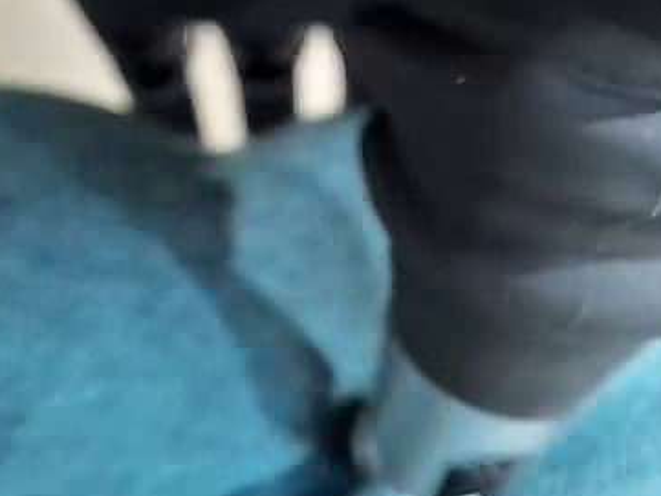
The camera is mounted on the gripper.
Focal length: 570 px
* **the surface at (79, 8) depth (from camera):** 113mm
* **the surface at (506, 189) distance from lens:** 63mm
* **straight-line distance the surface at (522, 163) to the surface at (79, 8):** 93mm
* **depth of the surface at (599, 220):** 63mm
